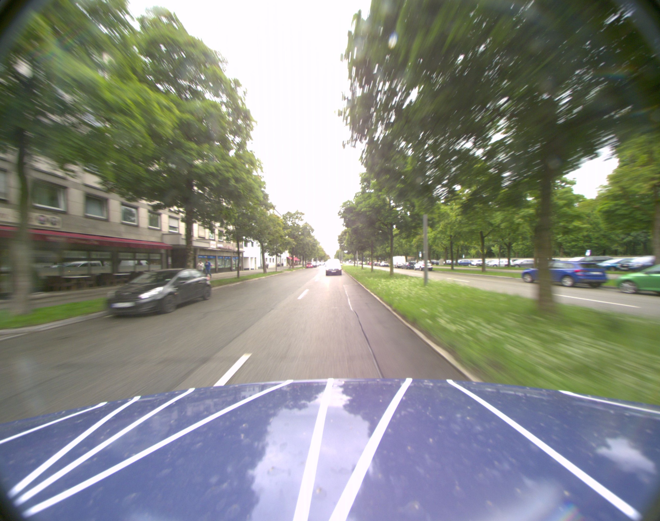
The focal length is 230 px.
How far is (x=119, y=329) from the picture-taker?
6.34 metres

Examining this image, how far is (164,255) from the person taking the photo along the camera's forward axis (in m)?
19.8

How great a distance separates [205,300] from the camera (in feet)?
32.5

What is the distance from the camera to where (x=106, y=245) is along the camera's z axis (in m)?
13.6

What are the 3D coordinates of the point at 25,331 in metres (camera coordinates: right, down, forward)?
(-7.72, 1.72, 5.85)

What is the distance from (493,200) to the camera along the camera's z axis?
7.02 meters

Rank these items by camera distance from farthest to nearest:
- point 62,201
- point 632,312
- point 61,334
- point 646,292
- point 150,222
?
point 150,222, point 62,201, point 646,292, point 632,312, point 61,334

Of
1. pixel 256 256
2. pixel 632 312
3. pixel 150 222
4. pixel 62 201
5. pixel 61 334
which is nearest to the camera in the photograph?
pixel 61 334

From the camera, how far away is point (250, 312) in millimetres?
7949

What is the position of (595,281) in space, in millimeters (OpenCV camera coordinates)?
(14506, 1033, 12712)

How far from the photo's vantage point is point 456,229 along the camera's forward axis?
29729mm

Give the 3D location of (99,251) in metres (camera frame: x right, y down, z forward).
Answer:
(-14.15, -0.72, 14.16)

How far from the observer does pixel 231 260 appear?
3349 centimetres

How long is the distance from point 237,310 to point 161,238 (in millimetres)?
15962

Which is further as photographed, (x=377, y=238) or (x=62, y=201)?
(x=377, y=238)

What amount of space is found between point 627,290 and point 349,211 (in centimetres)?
1419

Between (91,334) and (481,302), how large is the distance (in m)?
11.1

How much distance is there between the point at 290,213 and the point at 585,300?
44110mm

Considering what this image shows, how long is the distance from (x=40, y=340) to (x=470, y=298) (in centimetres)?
1236

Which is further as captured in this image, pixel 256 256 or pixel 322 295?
pixel 256 256

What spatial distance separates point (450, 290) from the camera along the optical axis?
10.2 metres

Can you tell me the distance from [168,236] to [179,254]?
5593 mm

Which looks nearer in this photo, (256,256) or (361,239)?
(361,239)
